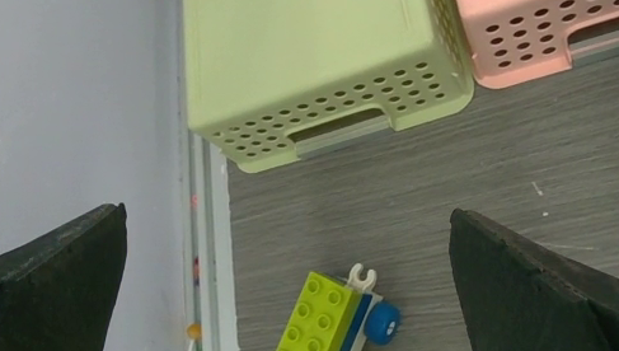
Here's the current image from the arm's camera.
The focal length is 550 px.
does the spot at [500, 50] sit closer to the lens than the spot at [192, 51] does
yes
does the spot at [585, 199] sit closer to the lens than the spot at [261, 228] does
yes
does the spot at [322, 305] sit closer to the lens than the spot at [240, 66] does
yes
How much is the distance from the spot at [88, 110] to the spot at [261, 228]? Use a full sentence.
The segment joining the spot at [88, 110] and the spot at [261, 228] has a length of 18 centimeters.
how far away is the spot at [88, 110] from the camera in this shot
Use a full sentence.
The distance from the camera to the spot at [88, 110] is 47 centimeters.
